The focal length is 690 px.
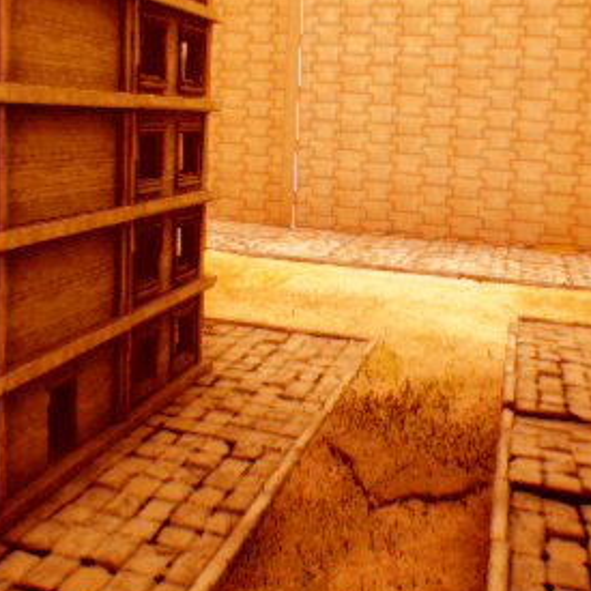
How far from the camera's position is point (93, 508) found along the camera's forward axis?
57.1 feet

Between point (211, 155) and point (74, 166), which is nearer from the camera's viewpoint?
point (74, 166)

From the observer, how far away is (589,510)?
16.6 metres

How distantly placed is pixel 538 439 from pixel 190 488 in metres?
9.60

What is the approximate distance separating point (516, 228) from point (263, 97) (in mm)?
19860

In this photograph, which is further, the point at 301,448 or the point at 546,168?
the point at 546,168

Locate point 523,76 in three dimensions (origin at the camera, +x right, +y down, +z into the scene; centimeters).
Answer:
(1480, -1431, 4189)

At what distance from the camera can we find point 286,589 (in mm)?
15020

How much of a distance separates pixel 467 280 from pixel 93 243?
2266 cm

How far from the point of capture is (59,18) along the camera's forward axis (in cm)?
1564

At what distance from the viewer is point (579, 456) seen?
1890 centimetres

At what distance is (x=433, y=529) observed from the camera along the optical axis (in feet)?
53.8

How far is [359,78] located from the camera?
45.3 meters

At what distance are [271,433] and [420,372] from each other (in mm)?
7636

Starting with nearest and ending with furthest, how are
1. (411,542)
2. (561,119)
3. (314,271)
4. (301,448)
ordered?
(411,542), (301,448), (314,271), (561,119)

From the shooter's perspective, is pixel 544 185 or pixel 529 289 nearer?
pixel 529 289

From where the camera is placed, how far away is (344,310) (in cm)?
3240

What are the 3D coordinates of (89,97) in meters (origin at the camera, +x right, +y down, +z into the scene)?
(-5.03, -4.95, 16.59)

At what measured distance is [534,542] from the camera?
15352 mm

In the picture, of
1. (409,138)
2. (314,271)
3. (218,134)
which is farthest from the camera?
(218,134)

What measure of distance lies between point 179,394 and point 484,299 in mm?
15973

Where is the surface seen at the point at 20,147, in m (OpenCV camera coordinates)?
(-6.07, -3.41, 15.29)

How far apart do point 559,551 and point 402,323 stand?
1588cm
